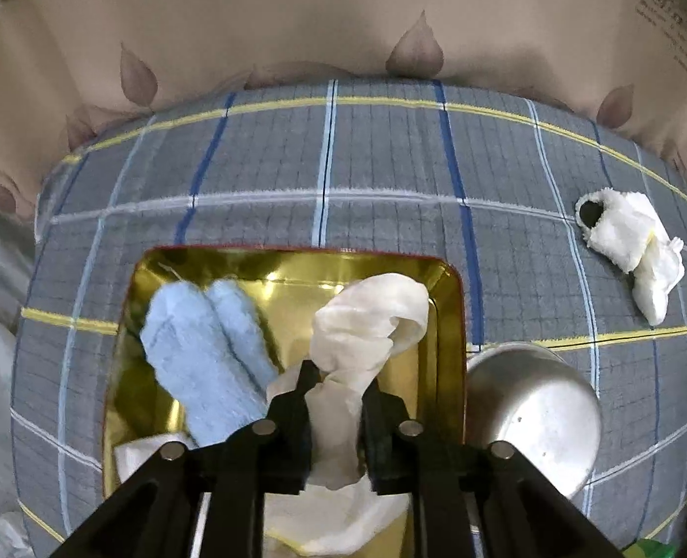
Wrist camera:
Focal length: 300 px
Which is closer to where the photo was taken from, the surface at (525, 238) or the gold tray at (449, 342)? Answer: Going with the gold tray at (449, 342).
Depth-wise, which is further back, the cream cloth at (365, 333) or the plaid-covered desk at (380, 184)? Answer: The plaid-covered desk.
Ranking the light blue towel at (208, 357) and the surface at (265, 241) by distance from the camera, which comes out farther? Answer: The surface at (265, 241) is the more distant one.
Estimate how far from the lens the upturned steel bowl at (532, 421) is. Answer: Close to 0.12m.
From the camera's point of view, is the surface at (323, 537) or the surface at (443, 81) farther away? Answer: The surface at (443, 81) is the farther one.
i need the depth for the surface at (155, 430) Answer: It's 0.15m away.
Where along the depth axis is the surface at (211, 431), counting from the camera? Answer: The camera is 0.13m from the surface at (211, 431).
